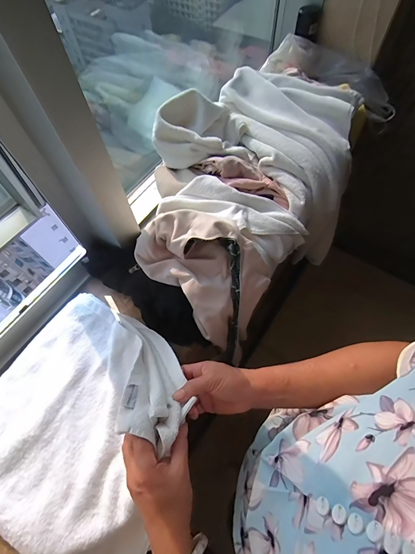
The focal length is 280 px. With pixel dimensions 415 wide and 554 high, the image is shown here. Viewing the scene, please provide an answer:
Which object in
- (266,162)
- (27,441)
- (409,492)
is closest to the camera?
(409,492)

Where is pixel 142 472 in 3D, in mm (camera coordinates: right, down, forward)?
(-77, 229, 328)

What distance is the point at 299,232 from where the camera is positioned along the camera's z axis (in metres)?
0.69

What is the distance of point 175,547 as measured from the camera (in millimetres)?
306

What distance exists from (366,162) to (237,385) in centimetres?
117.0

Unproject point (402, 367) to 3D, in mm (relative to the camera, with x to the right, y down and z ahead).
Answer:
(251, 117, 360)

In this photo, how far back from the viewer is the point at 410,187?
49.96 inches

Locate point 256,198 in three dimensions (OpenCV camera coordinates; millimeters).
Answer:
(120, -193, 685)

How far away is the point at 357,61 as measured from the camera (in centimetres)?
77.9

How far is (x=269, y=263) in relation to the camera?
67.8 cm

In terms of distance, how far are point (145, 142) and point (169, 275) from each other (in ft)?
1.42

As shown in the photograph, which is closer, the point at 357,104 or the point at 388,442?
the point at 388,442

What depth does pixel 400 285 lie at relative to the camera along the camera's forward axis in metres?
1.60

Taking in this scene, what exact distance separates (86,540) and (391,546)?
46.4 centimetres

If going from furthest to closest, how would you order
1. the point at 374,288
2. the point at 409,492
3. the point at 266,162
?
the point at 374,288, the point at 266,162, the point at 409,492

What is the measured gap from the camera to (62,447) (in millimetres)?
491

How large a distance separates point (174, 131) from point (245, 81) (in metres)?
0.27

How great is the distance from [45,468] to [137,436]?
0.27m

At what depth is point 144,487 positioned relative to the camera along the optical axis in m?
0.32

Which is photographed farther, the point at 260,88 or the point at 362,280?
the point at 362,280

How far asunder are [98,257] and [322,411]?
1.722 feet

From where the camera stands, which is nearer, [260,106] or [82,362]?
[82,362]

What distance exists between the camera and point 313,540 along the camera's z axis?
0.23 meters
